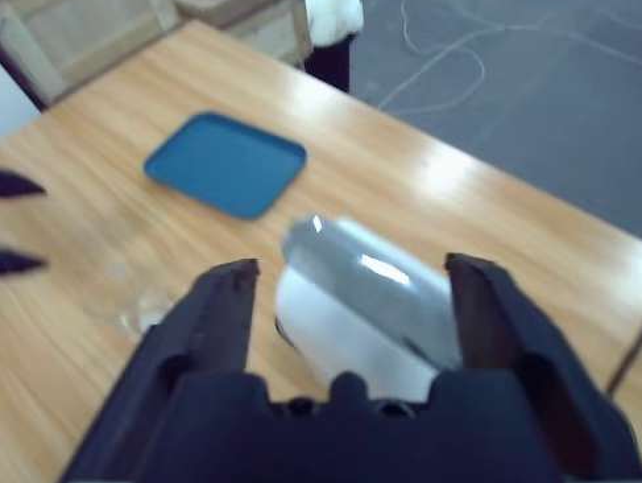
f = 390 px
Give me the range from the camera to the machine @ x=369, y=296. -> about 0.257 m
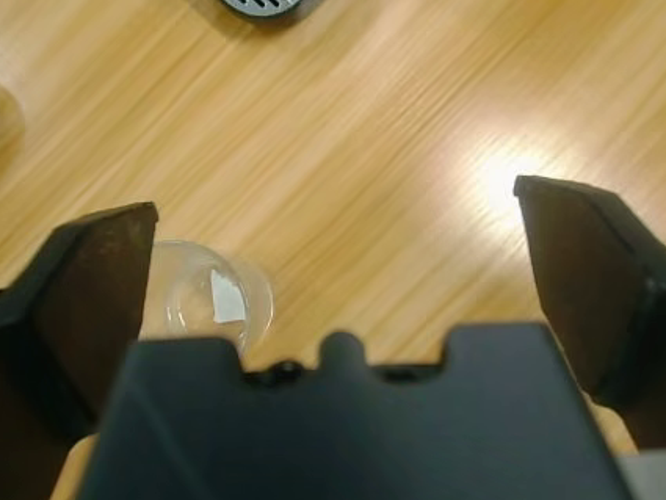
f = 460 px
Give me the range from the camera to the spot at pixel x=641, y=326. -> about 0.076 m
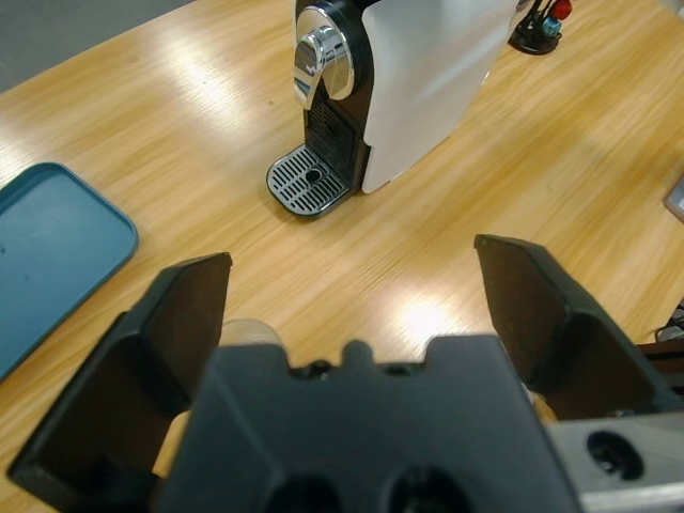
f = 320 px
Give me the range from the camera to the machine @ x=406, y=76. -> about 0.255 m
